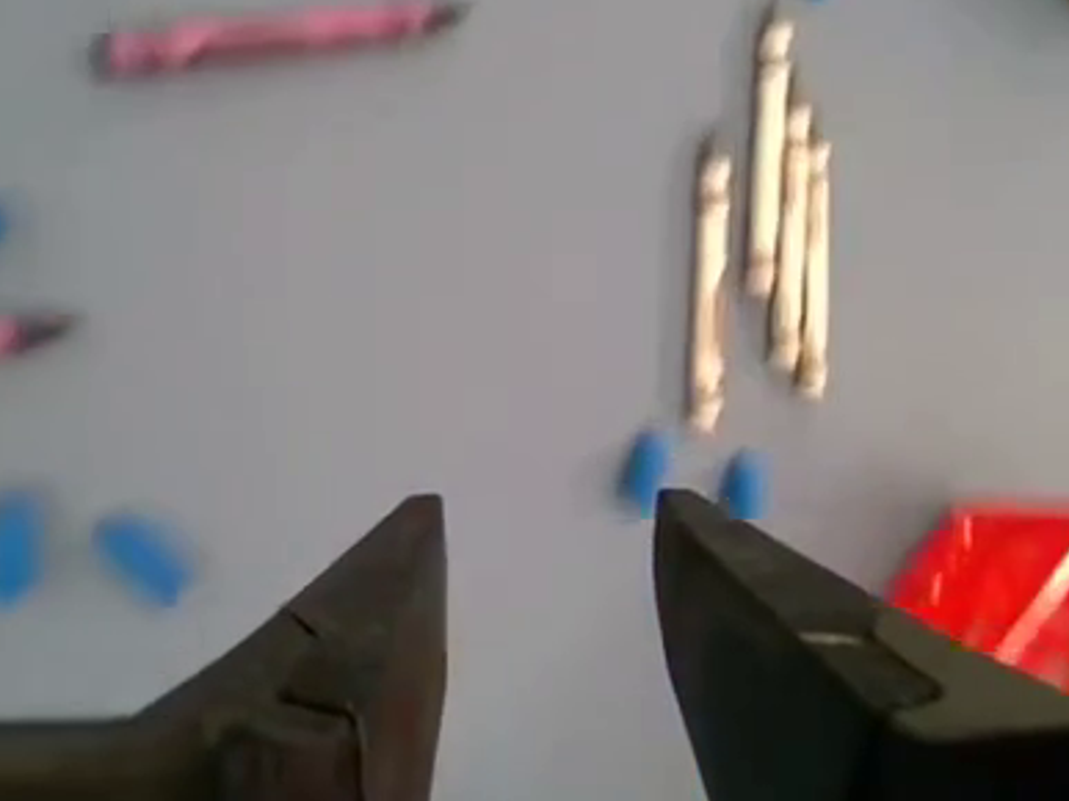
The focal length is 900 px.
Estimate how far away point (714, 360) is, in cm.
27.6
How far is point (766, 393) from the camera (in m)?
0.295
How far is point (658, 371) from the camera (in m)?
0.276
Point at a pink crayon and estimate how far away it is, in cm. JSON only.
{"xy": [136, 53], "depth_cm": 19.9}
